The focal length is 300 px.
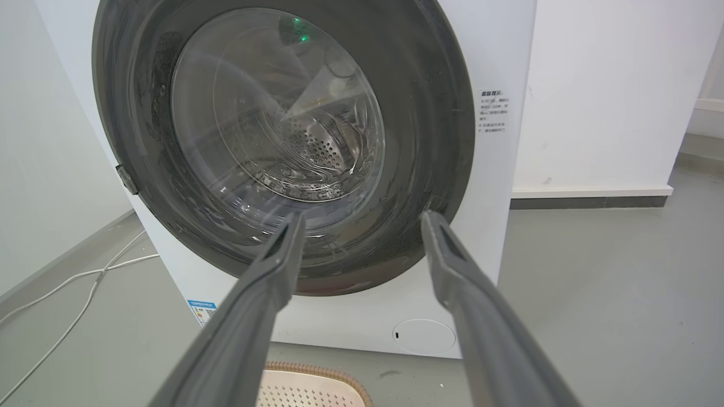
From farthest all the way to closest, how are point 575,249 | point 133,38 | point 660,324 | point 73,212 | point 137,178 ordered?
point 73,212 > point 575,249 > point 660,324 > point 137,178 > point 133,38

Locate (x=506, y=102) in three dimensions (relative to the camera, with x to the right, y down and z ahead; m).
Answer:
(0.158, -0.111, 0.325)

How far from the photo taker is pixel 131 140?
1.333 feet

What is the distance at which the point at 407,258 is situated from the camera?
16.08 inches

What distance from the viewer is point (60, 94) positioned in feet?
3.223

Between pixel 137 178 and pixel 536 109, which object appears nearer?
pixel 137 178

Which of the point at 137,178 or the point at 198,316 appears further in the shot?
the point at 198,316

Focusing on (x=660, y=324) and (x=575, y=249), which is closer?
(x=660, y=324)

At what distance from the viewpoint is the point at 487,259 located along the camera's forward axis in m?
0.437

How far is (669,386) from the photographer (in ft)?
1.609

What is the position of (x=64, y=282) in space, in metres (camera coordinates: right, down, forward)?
(-1.049, 0.280, 0.986)

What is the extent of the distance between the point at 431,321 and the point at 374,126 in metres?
0.364

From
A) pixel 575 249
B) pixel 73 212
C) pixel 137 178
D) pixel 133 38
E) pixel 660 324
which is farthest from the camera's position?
pixel 73 212

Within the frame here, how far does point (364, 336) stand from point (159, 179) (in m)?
0.459

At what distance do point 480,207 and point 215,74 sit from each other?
0.399 meters

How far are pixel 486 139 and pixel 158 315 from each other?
0.934 meters

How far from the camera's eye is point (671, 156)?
2.717ft

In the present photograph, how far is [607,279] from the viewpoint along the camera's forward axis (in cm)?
71.6

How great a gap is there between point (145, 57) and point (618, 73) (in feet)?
3.336

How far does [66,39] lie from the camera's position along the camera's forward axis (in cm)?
38.0

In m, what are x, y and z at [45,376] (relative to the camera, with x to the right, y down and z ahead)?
(-0.778, 0.426, 0.668)

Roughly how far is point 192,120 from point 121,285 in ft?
2.795

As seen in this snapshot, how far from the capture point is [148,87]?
0.377m
